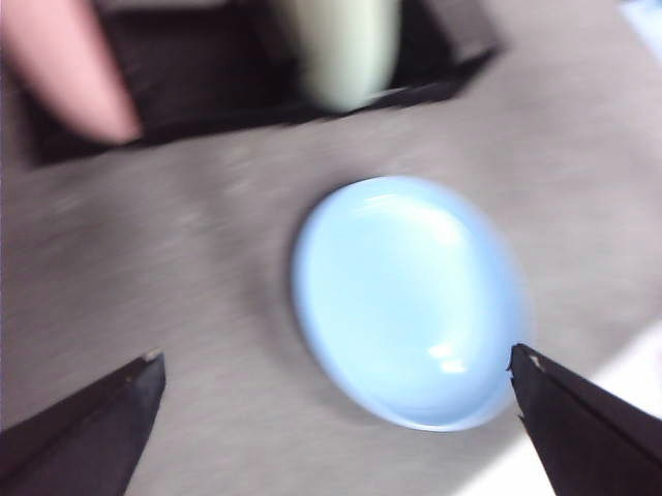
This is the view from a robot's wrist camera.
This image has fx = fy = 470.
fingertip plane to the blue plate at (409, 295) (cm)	25
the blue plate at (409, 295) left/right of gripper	right
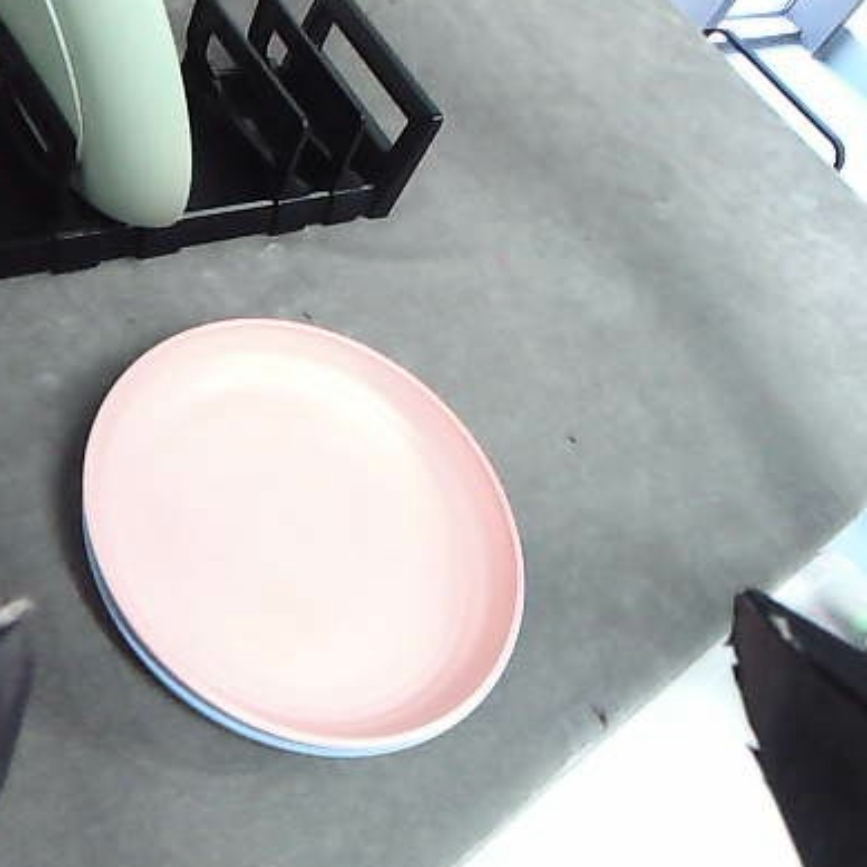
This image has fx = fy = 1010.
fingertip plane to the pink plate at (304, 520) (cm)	30
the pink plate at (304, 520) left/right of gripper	left
